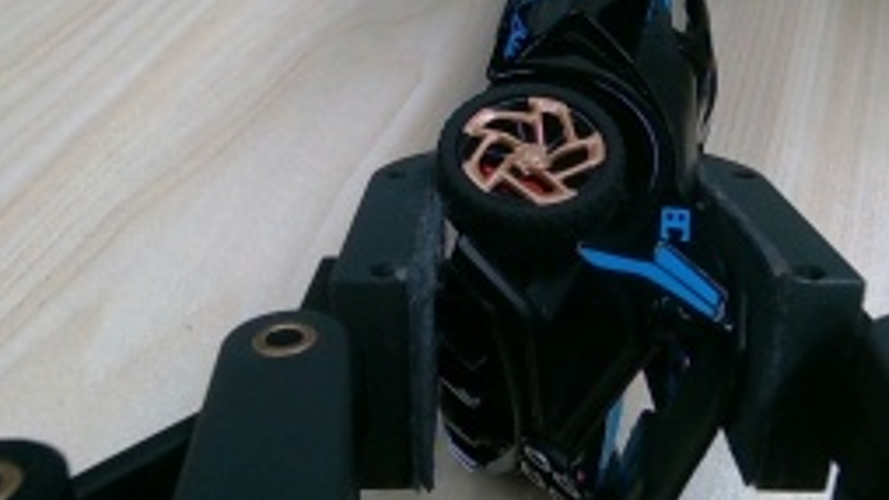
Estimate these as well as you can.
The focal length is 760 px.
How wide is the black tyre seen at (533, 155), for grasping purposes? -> 1.9 cm
